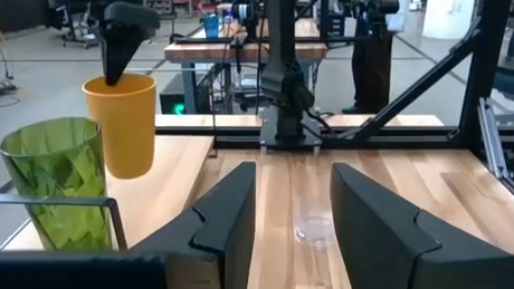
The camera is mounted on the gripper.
If some code reports x(the green tumbler) < x(the orange cup) for this photo, which way across the image, right or left, does its x-axis run?
Answer:
right
If you stuck a marker halfway between the orange cup and the green tumbler, which side of the marker would the orange cup be on, right or left?
Answer:
right
If the photo is cropped starting at the lower edge, would the green tumbler be removed before the orange cup?
Answer:
yes
Looking from the bottom of the picture upward, is the green tumbler seen earlier than the orange cup?
Answer:
yes
